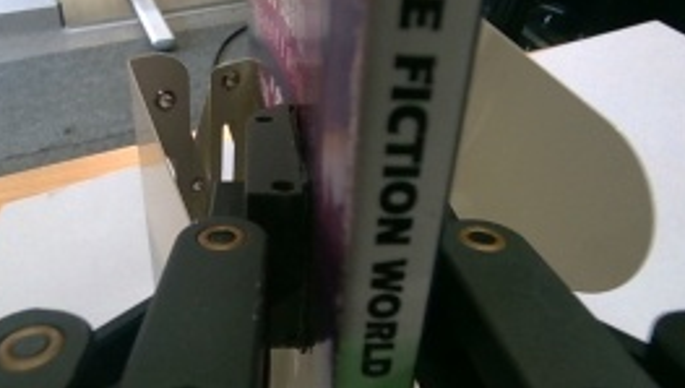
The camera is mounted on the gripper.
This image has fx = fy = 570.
What's nearer the camera in this picture, the point at <613, 269> or the magazine @ <410, 110>? the magazine @ <410, 110>
